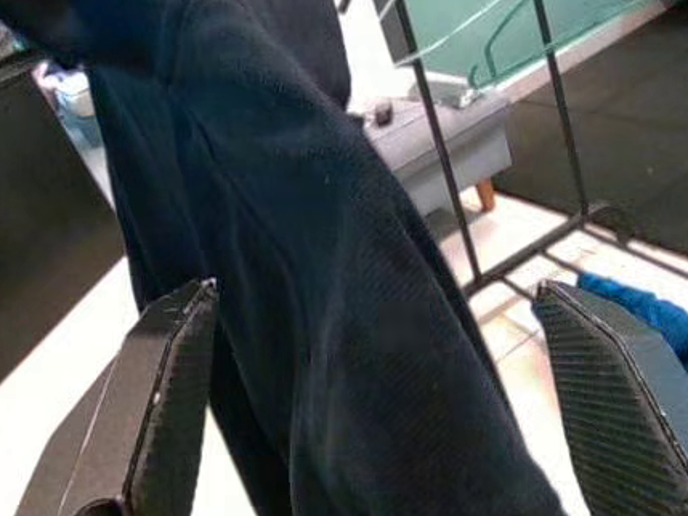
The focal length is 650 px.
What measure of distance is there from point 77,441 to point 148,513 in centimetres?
1.2

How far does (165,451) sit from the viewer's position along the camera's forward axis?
78mm

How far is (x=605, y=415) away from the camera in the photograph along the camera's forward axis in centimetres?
8.8

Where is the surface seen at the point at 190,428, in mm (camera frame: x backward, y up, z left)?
(-88, -23, 21)

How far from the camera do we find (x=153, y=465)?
74 millimetres

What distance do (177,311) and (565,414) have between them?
6.2 centimetres

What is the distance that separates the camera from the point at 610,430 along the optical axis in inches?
3.43

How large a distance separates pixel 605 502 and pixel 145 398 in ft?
0.20

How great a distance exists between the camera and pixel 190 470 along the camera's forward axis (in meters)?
0.09

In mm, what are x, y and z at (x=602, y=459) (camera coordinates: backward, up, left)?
(-90, -27, -34)

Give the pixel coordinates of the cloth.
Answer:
(344, 322)

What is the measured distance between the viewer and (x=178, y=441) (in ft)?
0.27

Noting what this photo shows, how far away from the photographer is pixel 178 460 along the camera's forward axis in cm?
8.3

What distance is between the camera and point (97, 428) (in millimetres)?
77
